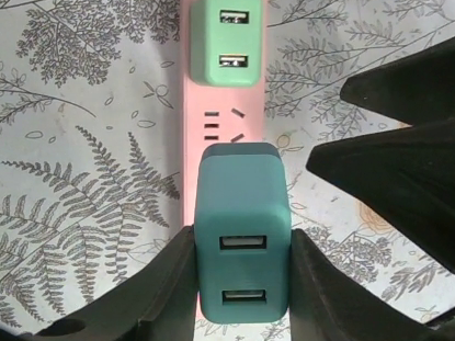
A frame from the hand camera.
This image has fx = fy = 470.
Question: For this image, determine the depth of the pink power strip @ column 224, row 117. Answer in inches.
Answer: 9.9 in

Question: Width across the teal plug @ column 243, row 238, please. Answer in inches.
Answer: 1.0 in

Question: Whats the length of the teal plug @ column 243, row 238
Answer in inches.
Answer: 2.1 in

